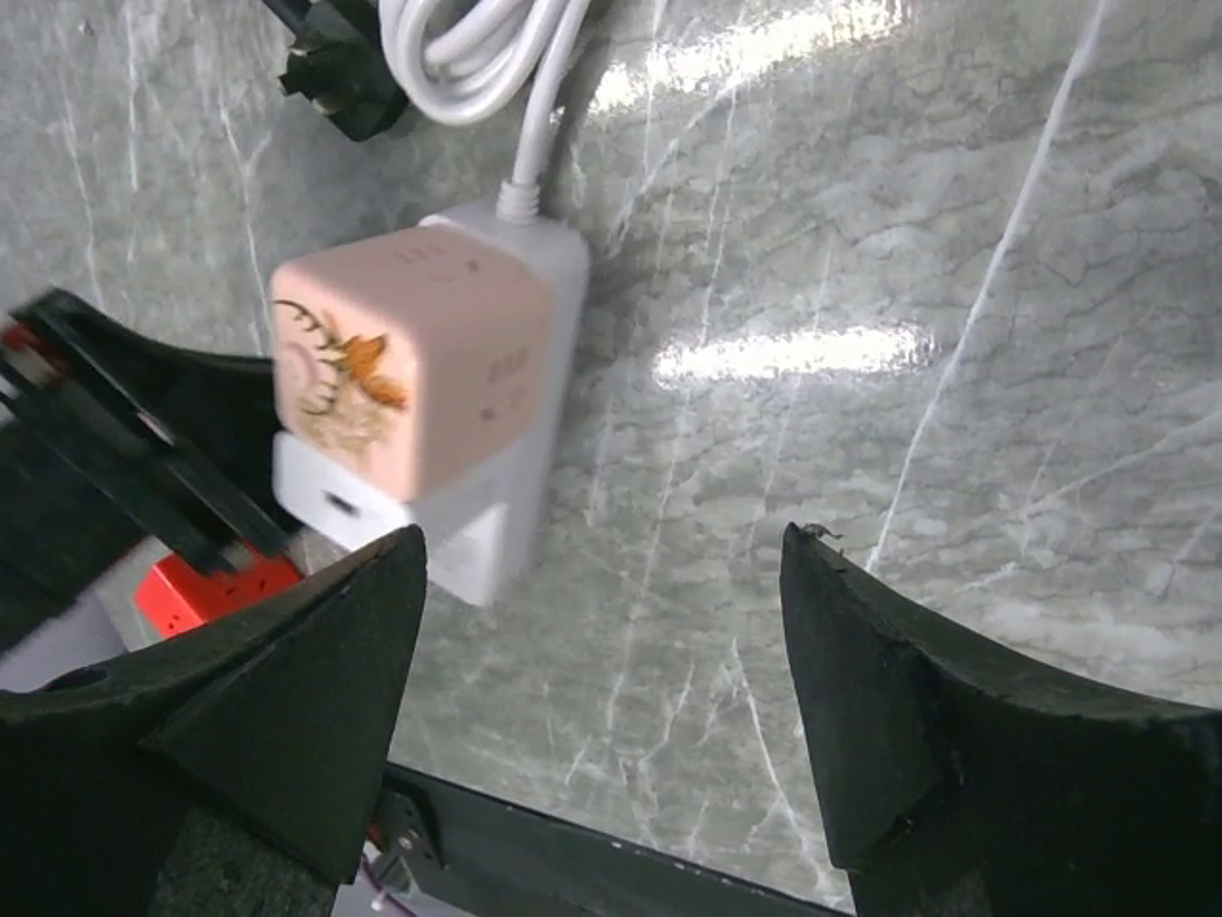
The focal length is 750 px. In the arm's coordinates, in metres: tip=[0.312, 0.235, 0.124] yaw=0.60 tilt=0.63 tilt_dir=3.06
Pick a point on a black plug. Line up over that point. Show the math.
Black plug: at (337, 67)
Spot straight below the gripper: (789, 364)
Gap right in the image: about -0.150 m
Gap up in the image: about 0.083 m
Image right, in the arm's axes = (cos(yaw), sin(yaw)) = (cos(0.60), sin(0.60)) = (0.825, 0.565)
Image up, in the arm's axes = (-sin(yaw), cos(yaw)) = (-0.565, 0.825)
Move = gap right * image right + gap up * image up = -0.150 * (0.825, 0.565) + 0.083 * (-0.565, 0.825) = (-0.171, -0.016) m
Target = tip + move = (0.312, 0.235) + (-0.171, -0.016) = (0.141, 0.219) m
Distance to move = sqrt((-0.171)^2 + (-0.016)^2) = 0.172 m
Lined up before moving (within 0.02 m)? 0.172 >= 0.02, so no
